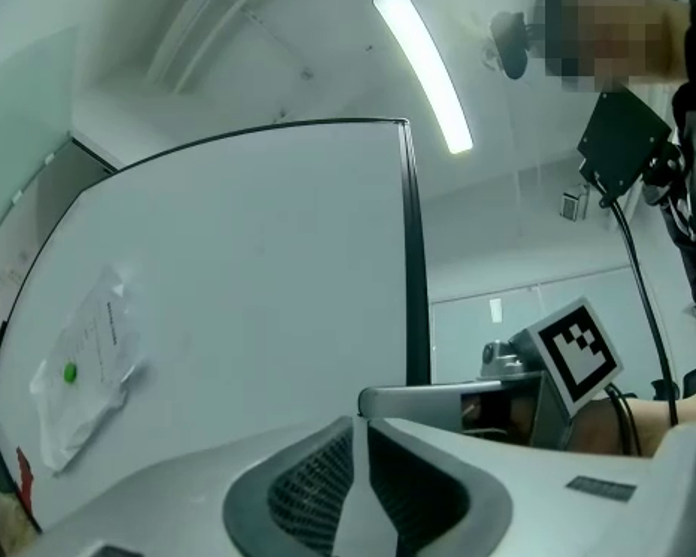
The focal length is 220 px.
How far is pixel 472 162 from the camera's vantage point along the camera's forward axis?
7.173 feet

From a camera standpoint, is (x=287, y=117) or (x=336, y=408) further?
(x=287, y=117)

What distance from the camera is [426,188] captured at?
263.6 cm

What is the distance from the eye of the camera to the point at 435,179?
2.50 m

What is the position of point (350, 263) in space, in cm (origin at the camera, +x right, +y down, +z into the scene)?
(0.2, -1.5, 22.9)

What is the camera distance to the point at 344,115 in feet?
6.54

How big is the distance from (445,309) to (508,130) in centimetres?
198.0

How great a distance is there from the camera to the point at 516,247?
202.2cm

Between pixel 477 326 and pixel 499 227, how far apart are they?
3.789 feet

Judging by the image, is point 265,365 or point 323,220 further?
point 323,220

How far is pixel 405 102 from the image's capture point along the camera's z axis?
1802 millimetres

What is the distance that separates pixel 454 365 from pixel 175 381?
7.283ft

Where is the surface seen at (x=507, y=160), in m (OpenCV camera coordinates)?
(1.719, -1.358, 2.052)

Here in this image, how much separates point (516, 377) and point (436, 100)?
1.62 meters

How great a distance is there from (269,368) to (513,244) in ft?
8.65

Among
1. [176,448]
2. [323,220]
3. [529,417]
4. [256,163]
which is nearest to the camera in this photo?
[529,417]

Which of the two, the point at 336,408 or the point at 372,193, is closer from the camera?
the point at 336,408

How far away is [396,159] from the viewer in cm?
32.2

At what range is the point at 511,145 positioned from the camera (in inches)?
74.74

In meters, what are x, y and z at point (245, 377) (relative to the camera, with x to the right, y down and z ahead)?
(-0.092, 0.085, 0.180)

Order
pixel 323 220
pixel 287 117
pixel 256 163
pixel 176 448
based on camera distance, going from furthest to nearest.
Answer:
pixel 287 117 → pixel 256 163 → pixel 323 220 → pixel 176 448

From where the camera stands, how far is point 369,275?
21.8 centimetres

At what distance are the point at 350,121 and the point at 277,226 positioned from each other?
0.29 metres
